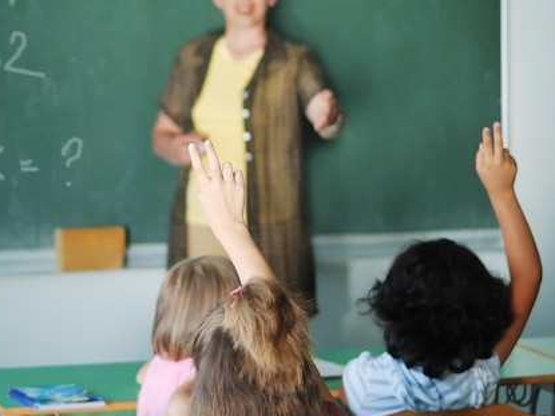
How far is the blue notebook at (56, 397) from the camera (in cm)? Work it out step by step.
Opposite edges: (12, 399), (96, 394)
True size ≈ 24.1 cm
Apparent size = √((96 - 12)² + (399 - 394)²) = 84 px
Focal length ≈ 1280 px
Depth = focal length × true size / apparent size = 1280 × 24.1 / 84 = 367.2 cm
